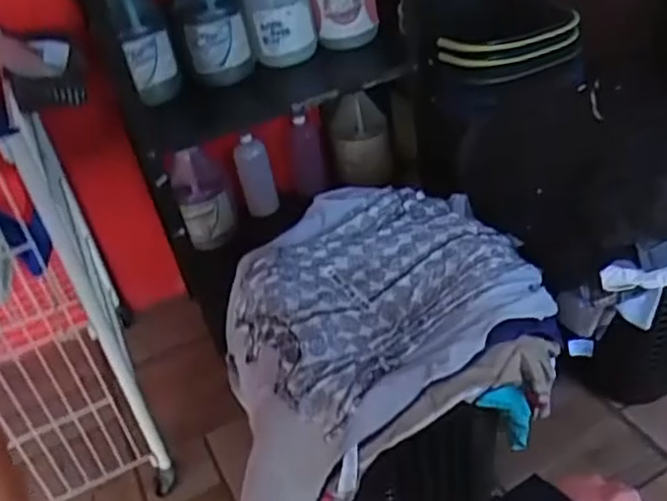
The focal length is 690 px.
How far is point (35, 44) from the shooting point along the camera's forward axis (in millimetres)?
1405

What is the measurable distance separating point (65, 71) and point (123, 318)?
0.761 meters

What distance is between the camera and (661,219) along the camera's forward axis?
1050 mm

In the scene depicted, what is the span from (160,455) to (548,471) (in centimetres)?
73.9

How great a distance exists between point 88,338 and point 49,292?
0.107m

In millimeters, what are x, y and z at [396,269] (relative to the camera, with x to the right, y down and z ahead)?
(106, 31, 1143)

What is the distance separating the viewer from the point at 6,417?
1.194 m

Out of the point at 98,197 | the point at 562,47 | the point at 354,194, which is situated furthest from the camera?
the point at 98,197

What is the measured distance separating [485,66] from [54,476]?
1.175 m

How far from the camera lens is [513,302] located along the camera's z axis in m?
1.019

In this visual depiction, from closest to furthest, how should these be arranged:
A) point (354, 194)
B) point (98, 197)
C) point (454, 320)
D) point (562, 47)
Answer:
point (454, 320) < point (354, 194) < point (562, 47) < point (98, 197)

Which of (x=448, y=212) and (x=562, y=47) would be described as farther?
(x=562, y=47)

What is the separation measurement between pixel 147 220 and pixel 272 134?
1.204ft

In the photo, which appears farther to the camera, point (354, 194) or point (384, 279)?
point (354, 194)

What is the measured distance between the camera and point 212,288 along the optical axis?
1.721 meters

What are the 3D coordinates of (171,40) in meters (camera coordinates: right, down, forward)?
(-0.329, -0.428, 1.422)

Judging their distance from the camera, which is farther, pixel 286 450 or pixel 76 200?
pixel 76 200

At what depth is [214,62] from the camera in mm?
1472

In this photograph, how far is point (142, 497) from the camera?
55.59 inches

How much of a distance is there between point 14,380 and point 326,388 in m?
0.547

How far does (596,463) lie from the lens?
1285 mm

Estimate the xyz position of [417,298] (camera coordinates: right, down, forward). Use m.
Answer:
(0.132, 0.075, 1.071)

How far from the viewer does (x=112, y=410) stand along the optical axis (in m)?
1.295
